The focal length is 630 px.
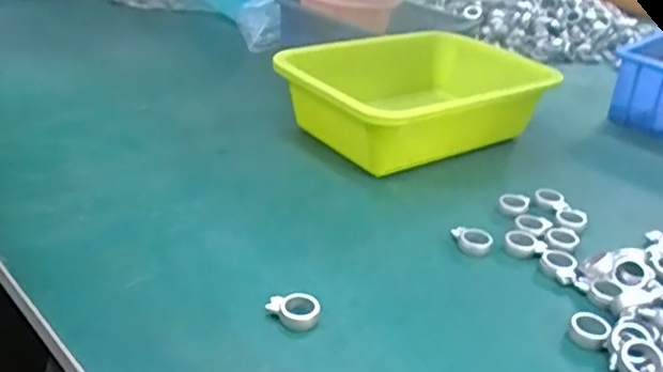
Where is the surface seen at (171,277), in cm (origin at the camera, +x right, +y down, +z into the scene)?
(-11.1, 6.4, 44.2)

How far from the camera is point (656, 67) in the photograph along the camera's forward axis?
28.24 inches

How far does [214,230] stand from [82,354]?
15.1 cm

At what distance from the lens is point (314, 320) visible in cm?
40.7

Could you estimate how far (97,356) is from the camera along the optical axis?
372 millimetres

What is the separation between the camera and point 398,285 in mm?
458

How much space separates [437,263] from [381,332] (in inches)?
3.86

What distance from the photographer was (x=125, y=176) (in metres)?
0.57

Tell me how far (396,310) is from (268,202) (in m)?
0.17

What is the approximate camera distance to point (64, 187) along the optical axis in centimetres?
53.5

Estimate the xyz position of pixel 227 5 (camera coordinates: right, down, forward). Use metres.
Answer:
(-0.171, -0.295, 1.040)

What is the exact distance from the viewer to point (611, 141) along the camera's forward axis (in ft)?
2.36

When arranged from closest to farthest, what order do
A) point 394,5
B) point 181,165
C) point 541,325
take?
1. point 541,325
2. point 181,165
3. point 394,5

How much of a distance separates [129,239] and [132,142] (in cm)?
16.2

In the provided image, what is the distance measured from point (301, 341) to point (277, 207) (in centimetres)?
16.8

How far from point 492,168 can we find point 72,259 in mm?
391

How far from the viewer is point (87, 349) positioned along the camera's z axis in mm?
380

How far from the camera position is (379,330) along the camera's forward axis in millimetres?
411

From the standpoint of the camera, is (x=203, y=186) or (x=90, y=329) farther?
(x=203, y=186)

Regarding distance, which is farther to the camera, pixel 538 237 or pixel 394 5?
pixel 394 5

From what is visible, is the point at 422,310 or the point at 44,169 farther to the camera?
the point at 44,169

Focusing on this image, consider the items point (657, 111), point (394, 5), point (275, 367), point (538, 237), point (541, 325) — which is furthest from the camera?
point (394, 5)

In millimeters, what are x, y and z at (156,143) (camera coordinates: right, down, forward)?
(-170, -41, 617)
